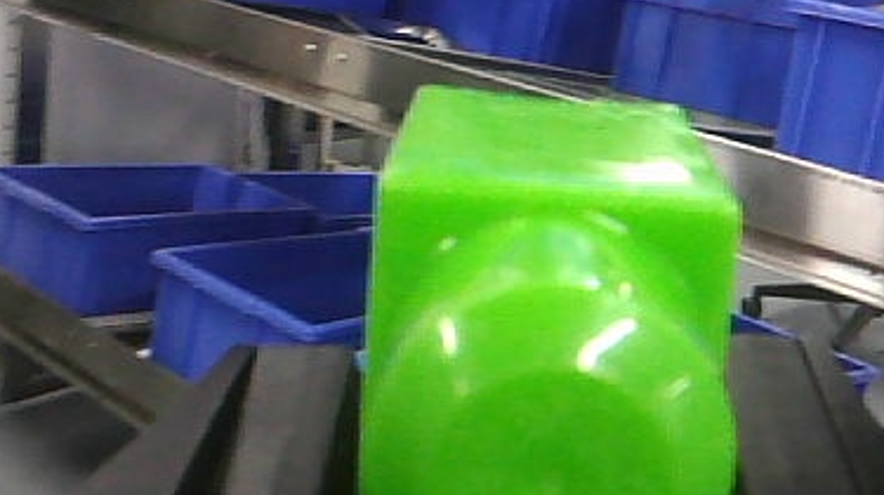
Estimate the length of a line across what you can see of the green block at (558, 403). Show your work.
Actual size ≈ 2.9 cm
Edge pixels: (362, 394), (732, 411)
Apparent size = √((732 - 362)² + (411 - 394)²) = 370 px
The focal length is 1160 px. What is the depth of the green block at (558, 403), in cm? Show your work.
Depth = focal length · actual size / apparent size = 1160 · 2.9 / 370 = 9.1 cm
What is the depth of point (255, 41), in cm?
152.5
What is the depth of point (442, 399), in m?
0.09
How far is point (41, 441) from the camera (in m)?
2.10
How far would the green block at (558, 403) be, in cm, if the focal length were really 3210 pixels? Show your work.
Depth = focal length · actual size / apparent size = 3210 · 2.9 / 370 = 25.2 cm
